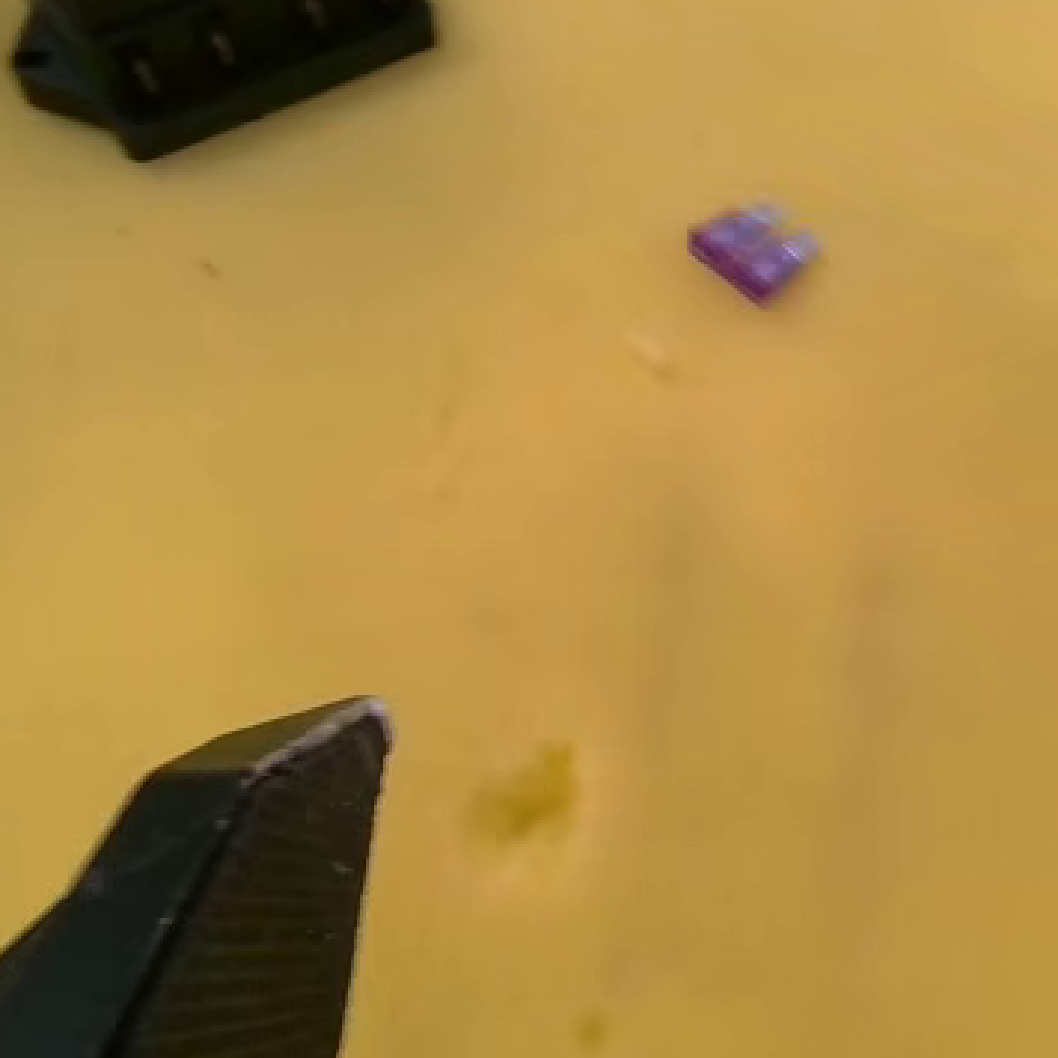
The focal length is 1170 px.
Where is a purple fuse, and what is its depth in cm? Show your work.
Pixel: (750, 251)
Opposite edges: (716, 217), (795, 279)
Size in pixels = sqrt((795 - 716)^2 + (279 - 217)^2) = 100 px
Actual size ≈ 1.9 cm
Depth = focal length * actual size / size in pixels = 1170 * 1.9 / 100 = 22.2 cm
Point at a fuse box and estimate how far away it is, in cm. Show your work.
Pixel: (221, 25)
Opposite edges: (16, 46), (432, 46)
Size in pixels = 432 - 16 = 416 px
Actual size ≈ 7.6 cm
Depth = focal length * actual size / size in pixels = 1170 * 7.6 / 416 = 21.4 cm
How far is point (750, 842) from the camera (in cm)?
16.3
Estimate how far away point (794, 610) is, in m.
0.18
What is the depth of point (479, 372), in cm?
19.6
